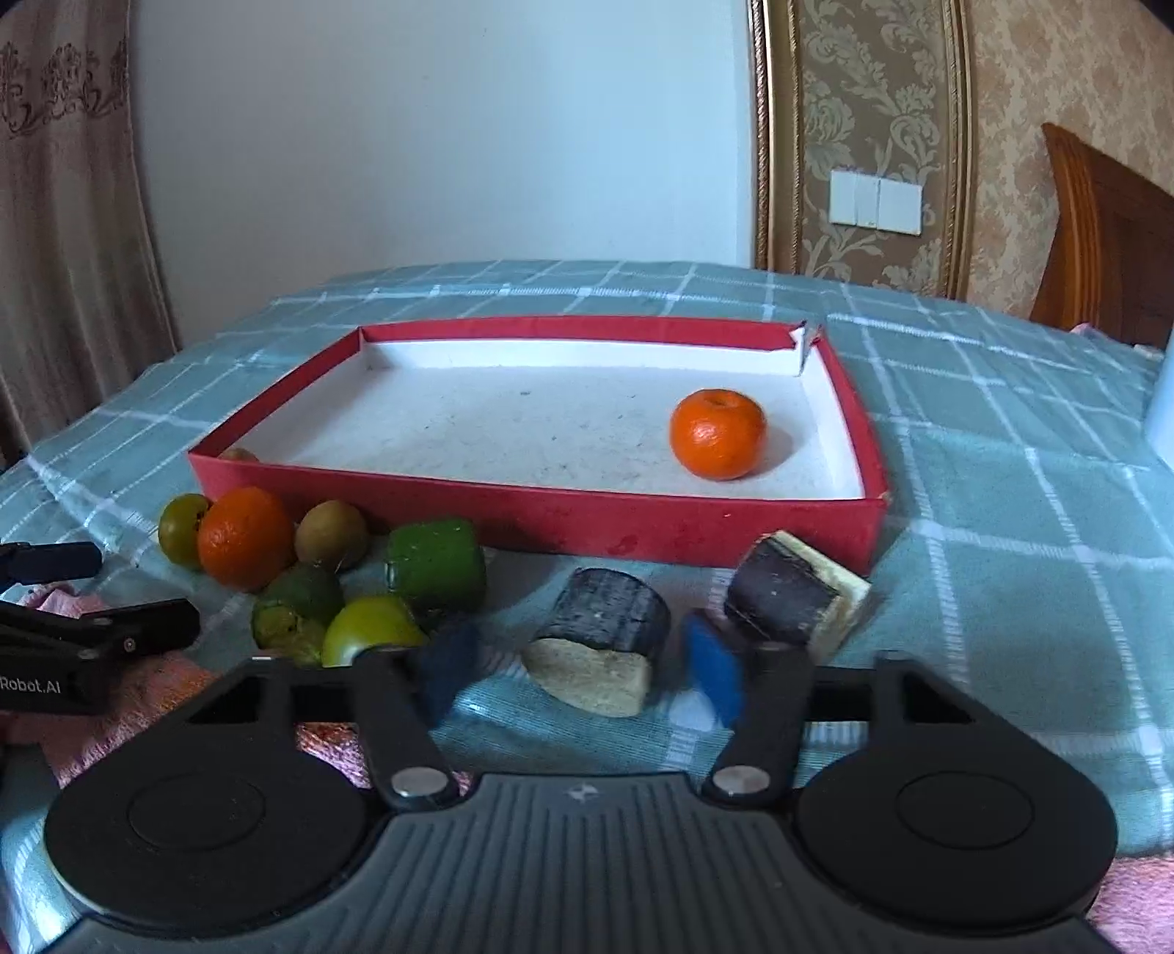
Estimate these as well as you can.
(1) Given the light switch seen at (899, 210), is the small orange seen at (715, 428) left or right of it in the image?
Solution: Left.
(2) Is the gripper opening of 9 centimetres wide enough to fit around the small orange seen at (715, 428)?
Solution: Yes.
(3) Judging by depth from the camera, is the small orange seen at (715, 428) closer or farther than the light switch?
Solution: Closer.
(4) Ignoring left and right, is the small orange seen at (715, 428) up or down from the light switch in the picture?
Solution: Down.
